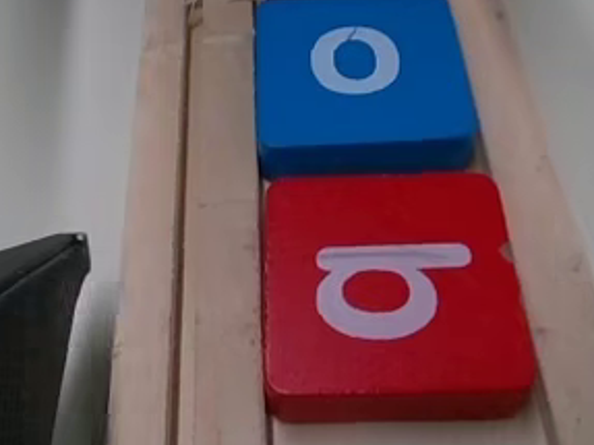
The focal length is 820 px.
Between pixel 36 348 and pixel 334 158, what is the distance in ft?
0.150

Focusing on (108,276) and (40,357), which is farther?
(108,276)

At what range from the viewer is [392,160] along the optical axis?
108 mm

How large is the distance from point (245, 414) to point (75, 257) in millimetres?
26

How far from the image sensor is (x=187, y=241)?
0.355ft

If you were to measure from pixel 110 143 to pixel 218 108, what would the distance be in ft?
0.092

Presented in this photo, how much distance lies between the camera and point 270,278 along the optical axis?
97 mm

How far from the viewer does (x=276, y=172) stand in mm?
109

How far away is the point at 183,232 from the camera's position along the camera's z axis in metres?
0.110

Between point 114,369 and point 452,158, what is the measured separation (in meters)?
0.051

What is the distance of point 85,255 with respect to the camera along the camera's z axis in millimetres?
98

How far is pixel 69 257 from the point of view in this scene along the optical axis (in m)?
0.088

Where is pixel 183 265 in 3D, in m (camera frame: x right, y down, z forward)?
(-0.015, 0.006, 0.107)

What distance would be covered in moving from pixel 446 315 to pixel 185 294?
0.033 m

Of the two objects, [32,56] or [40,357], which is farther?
[32,56]

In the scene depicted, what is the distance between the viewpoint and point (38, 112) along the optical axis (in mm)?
147

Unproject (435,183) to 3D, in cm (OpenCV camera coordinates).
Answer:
(1.8, -0.5, 10.5)

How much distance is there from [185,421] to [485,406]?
0.110 feet

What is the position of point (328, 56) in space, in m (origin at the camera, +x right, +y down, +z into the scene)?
(0.004, -0.024, 0.116)

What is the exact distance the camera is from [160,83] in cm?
12.5
